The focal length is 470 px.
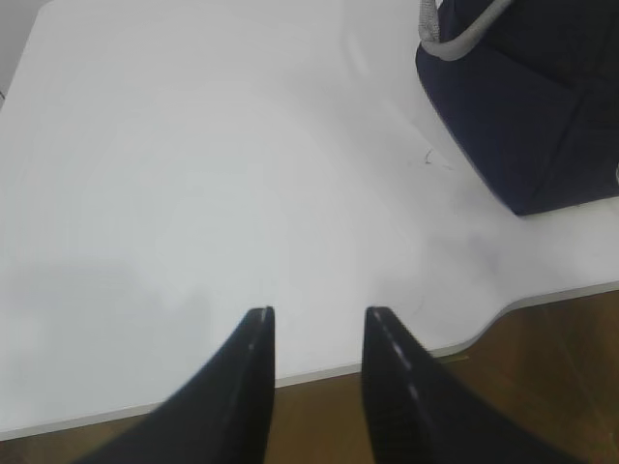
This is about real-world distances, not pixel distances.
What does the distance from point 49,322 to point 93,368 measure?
0.185ft

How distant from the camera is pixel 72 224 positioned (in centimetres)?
41.3

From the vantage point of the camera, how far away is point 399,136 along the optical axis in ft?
1.468

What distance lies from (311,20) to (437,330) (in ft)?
1.383

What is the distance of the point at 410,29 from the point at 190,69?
10.25 inches

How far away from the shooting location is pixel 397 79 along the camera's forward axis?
0.503 m

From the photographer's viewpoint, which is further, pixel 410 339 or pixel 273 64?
pixel 273 64

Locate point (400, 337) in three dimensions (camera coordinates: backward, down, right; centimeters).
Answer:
(-9.9, 2.5, 1.9)

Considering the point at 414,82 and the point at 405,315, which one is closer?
the point at 405,315

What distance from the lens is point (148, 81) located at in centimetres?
53.5

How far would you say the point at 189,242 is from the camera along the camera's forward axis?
393 millimetres

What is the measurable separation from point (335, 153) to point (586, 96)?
20.8cm

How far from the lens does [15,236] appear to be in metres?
0.410

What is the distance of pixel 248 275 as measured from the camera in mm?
369

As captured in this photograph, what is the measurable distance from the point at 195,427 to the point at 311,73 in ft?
1.614

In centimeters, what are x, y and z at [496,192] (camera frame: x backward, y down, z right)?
(-38.5, -1.8, 15.1)

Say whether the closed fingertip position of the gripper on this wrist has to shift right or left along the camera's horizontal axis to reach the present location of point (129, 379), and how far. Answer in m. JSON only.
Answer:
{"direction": "left", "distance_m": 0.125}

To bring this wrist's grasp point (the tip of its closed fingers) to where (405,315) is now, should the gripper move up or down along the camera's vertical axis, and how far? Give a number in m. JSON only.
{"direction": "down", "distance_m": 0.036}

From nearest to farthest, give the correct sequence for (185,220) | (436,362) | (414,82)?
(436,362), (185,220), (414,82)

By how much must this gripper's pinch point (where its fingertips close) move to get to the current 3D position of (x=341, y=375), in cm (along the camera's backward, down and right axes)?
(-19.8, 7.1, 1.9)

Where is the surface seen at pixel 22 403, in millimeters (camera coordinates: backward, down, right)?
(-320, 126, -191)

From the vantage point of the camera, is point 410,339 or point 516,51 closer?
point 410,339

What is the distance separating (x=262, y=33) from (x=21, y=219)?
339 millimetres

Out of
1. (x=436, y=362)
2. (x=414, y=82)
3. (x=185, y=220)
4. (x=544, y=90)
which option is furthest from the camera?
(x=414, y=82)

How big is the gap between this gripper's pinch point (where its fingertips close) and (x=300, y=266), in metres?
0.251

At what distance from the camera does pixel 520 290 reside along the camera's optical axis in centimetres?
34.7

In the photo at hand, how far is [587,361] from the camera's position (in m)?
0.969
